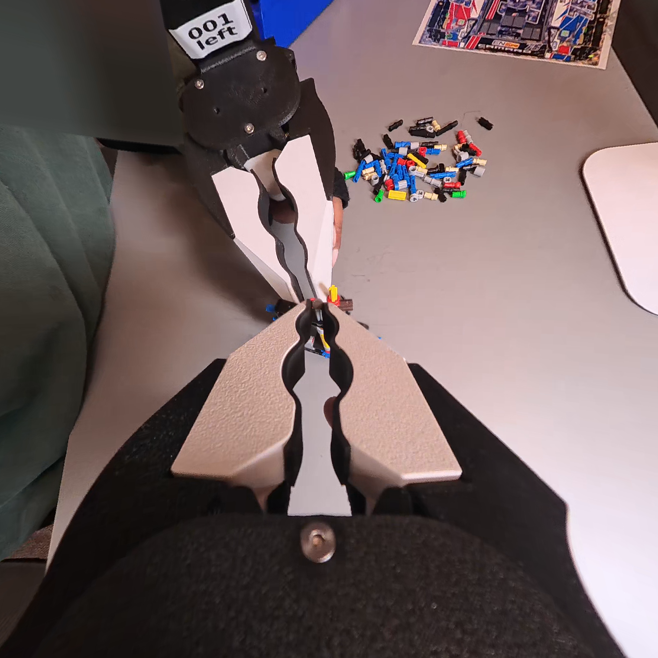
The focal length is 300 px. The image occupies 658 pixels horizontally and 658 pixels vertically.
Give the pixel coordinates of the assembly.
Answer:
[320,342]

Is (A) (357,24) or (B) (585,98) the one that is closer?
(B) (585,98)

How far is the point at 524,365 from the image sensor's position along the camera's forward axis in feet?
0.780

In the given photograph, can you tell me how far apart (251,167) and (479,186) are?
219mm

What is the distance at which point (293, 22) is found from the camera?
0.362m

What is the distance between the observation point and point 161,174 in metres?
0.332

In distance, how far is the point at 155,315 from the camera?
27.7 cm

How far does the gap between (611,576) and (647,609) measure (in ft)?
0.073

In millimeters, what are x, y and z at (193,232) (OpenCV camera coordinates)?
(-141, -99, 304)

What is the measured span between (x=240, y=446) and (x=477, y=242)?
0.278m

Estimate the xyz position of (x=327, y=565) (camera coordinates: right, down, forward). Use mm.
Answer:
(0, 37, 47)

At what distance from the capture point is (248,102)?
6.88 inches

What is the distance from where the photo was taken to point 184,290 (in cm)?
28.3

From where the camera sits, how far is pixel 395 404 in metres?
0.080

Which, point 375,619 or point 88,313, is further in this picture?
point 88,313

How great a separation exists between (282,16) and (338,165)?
0.646 ft

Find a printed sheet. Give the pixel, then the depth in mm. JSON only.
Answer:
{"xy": [519, 13], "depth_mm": 362}

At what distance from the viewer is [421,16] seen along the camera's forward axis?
375 mm

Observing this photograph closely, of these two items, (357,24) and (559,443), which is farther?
(357,24)
